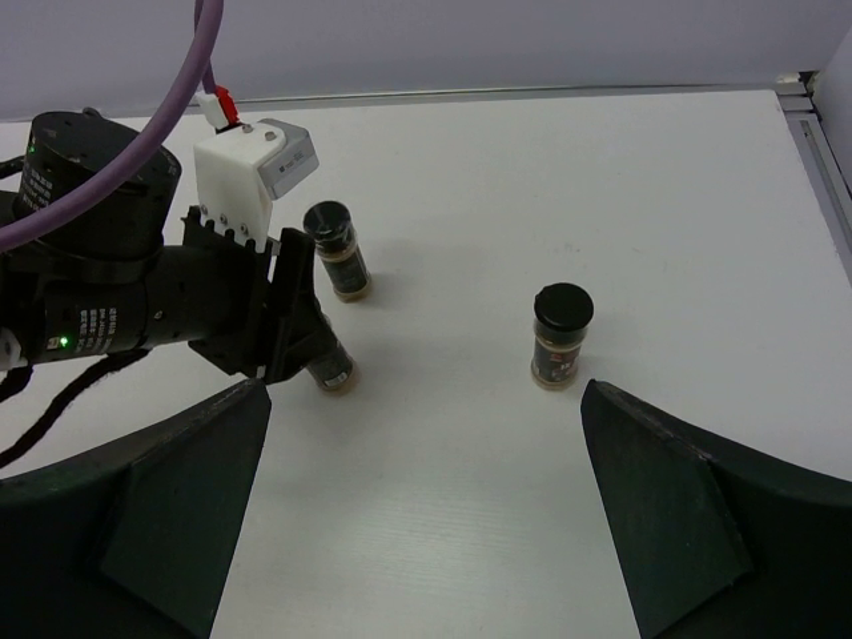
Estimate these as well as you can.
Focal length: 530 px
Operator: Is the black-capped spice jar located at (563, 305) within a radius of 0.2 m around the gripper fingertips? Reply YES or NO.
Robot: NO.
